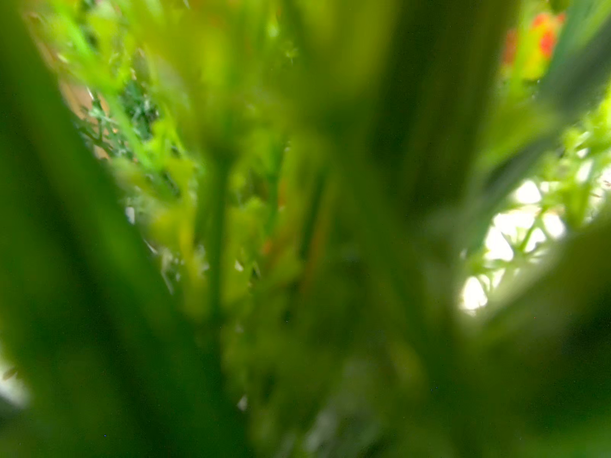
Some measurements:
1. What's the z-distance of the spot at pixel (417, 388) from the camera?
roughly 0.07 m
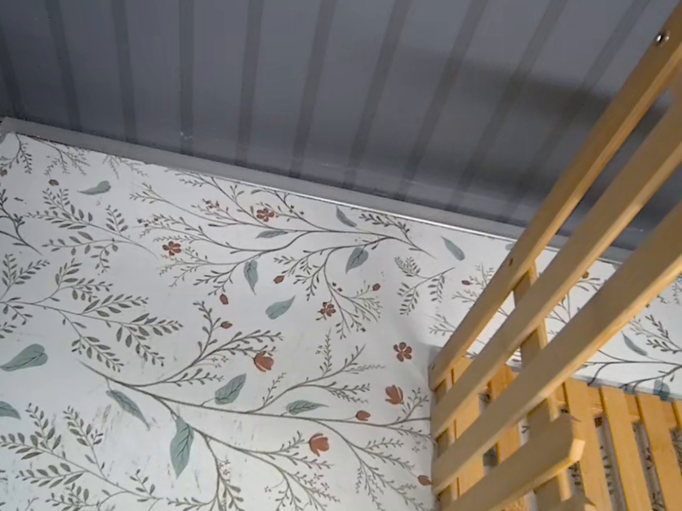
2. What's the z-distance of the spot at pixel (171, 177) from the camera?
roughly 0.51 m
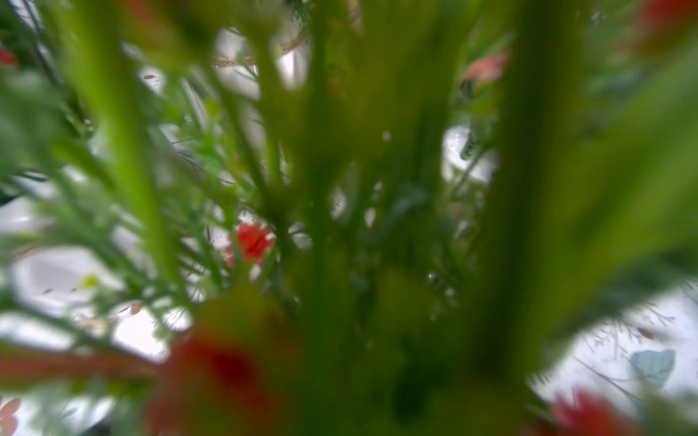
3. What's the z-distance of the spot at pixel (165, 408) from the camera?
roughly 0.05 m
